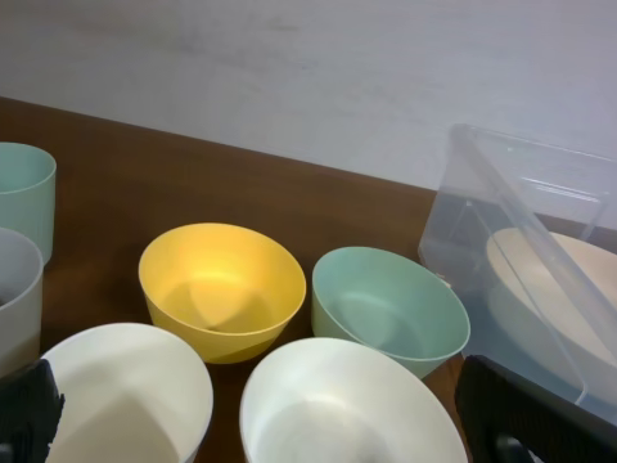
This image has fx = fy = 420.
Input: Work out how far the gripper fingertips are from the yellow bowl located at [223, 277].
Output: roughly 266 millimetres
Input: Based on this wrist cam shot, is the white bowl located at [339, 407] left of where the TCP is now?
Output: nope
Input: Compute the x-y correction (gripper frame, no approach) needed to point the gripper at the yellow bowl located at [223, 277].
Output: left 34 millimetres, then down 120 millimetres
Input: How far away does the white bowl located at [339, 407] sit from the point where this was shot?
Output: roughly 271 millimetres
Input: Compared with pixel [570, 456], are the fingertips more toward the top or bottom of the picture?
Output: top
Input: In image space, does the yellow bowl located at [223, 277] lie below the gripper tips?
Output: nope
